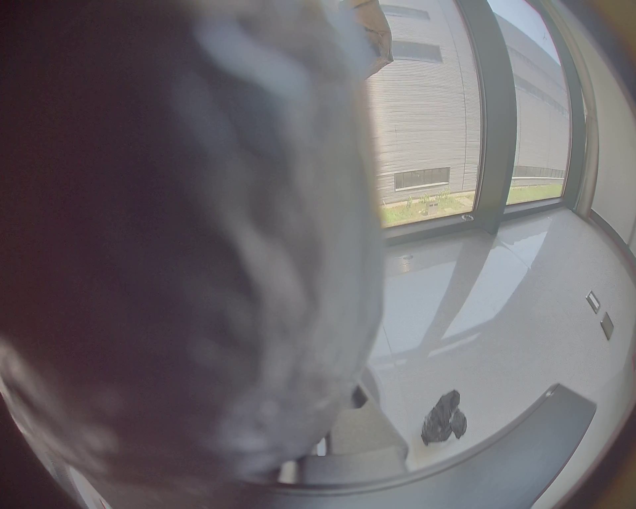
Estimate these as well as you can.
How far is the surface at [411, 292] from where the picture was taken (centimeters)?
60.2 centimeters
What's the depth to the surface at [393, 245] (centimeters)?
83.4 centimeters
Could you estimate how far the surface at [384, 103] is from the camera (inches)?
20.6 inches
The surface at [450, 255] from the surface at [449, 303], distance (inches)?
10.9 inches
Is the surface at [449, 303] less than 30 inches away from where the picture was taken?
yes
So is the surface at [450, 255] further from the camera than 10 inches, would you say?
yes
